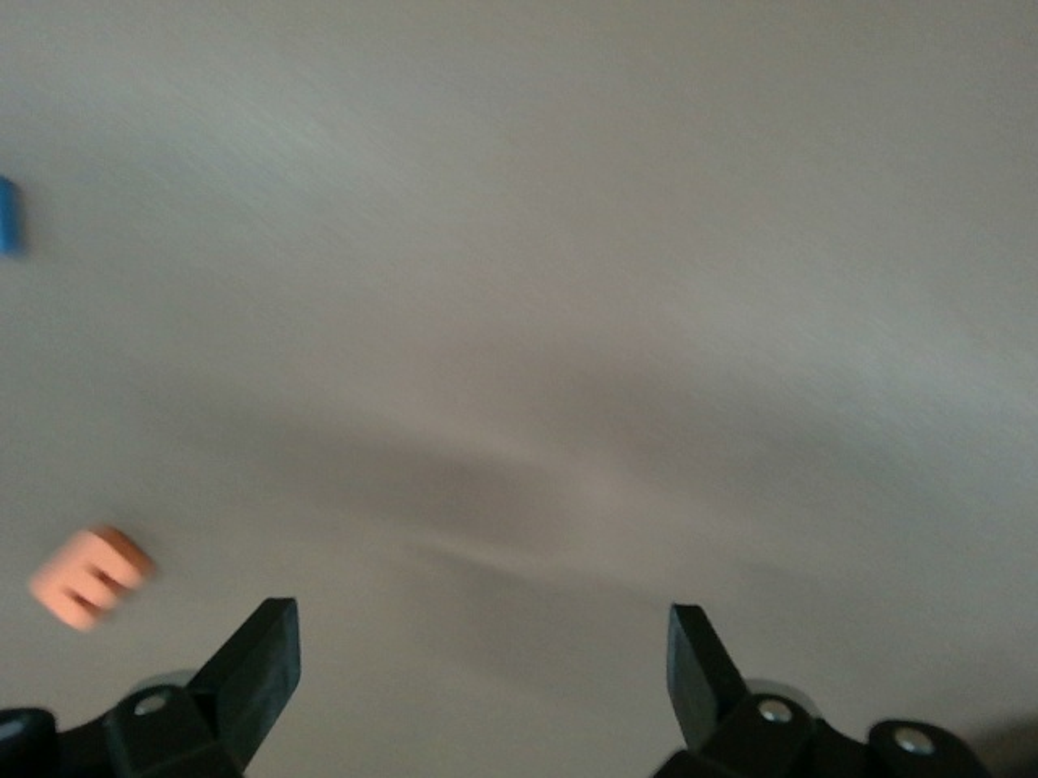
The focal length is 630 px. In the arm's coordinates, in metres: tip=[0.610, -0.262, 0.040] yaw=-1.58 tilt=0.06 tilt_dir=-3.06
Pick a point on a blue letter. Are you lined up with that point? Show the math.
Blue letter: at (8, 218)
Going straight down, the gripper lands at: (492, 559)
Error right in the image ≈ -0.146 m
Error up in the image ≈ 0.115 m
Image right, in the arm's axes = (cos(yaw), sin(yaw)) = (cos(-1.58), sin(-1.58)) = (-0.009, -1.000)
Image up, in the arm's axes = (-sin(yaw), cos(yaw)) = (1.000, -0.009)
Move = error right × image right + error up × image up = -0.146 × (-0.009, -1.000) + 0.115 × (1.000, -0.009) = (0.116, 0.145) m
Target = tip + move = (0.610, -0.262) + (0.116, 0.145) = (0.726, -0.117) m
Distance to move = √(0.116² + 0.145²) = 0.186 m
Lined up (within 0.02 m)? 0.186 ≥ 0.02, so no
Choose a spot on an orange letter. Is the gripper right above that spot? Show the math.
Orange letter: at (90, 576)
Going straight down, the gripper lands at: (492, 559)
Error right in the image ≈ -0.135 m
Error up in the image ≈ -0.002 m
Image right, in the arm's axes = (cos(yaw), sin(yaw)) = (cos(-1.58), sin(-1.58)) = (-0.009, -1.000)
Image up, in the arm's axes = (-sin(yaw), cos(yaw)) = (1.000, -0.009)
Move = error right × image right + error up × image up = -0.135 × (-0.009, -1.000) + (-0.002) × (1.000, -0.009) = (-0.001, 0.135) m
Target = tip + move = (0.610, -0.262) + (-0.001, 0.135) = (0.609, -0.127) m
Distance to move = √((-0.001)² + 0.135²) = 0.135 m
Lined up (within 0.02 m)? 0.135 ≥ 0.02, so no
